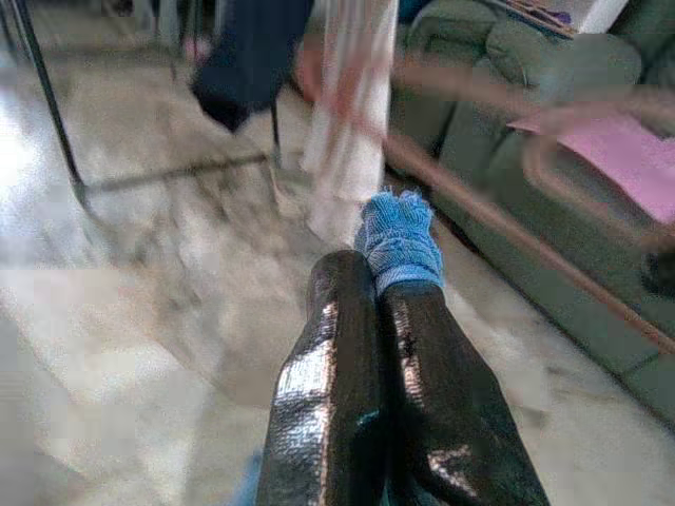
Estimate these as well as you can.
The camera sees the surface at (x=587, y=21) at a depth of 114.4 centimeters.
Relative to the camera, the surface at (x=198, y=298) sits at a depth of 93.5 centimeters.
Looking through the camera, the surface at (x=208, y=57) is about 52.7 centimeters away.
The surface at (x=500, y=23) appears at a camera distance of 105.1 centimeters.
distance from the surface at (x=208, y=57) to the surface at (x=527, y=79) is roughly 77.5 centimeters
